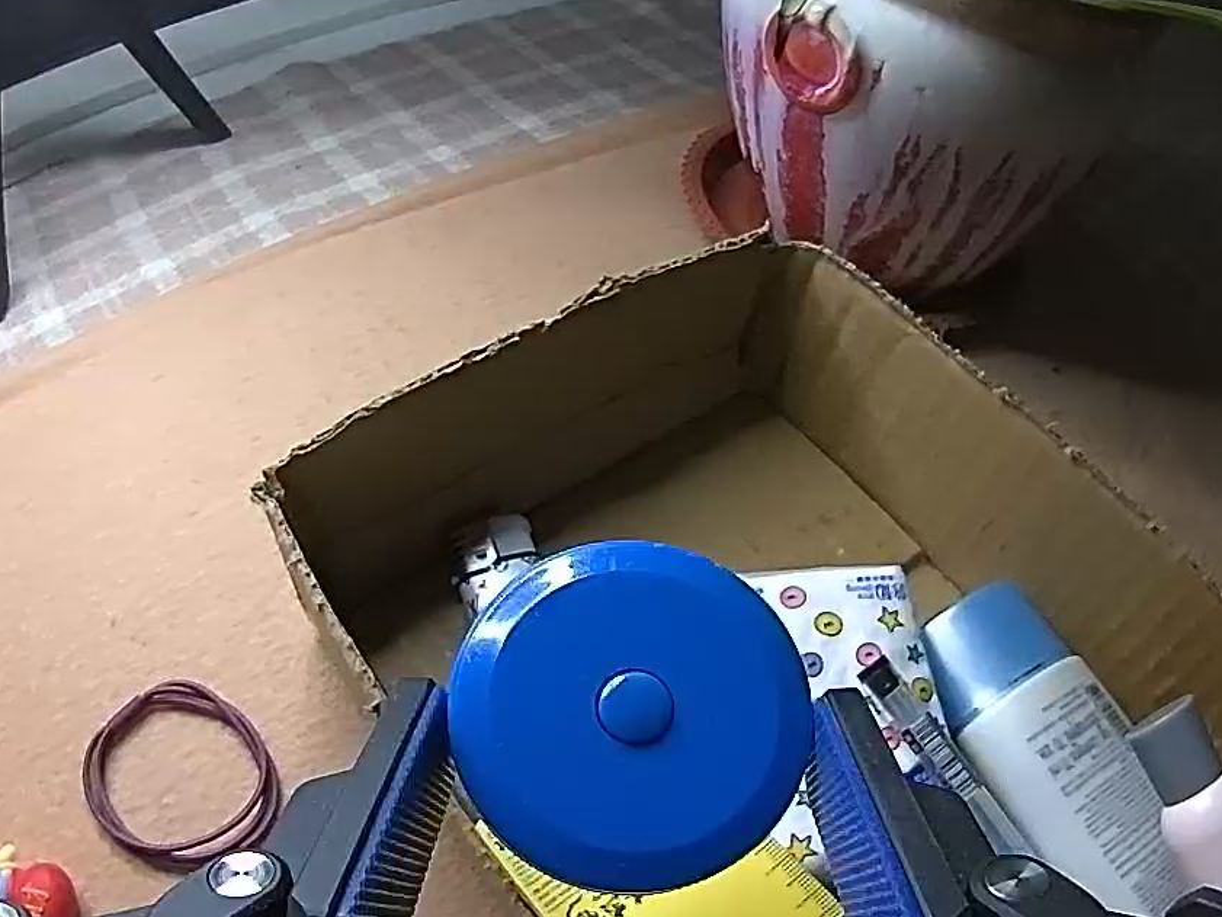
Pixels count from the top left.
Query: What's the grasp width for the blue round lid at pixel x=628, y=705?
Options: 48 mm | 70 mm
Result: 48 mm
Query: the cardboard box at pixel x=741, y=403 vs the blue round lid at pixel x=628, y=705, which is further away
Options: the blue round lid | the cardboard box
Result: the cardboard box
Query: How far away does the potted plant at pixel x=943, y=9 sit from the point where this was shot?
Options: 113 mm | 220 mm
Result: 220 mm
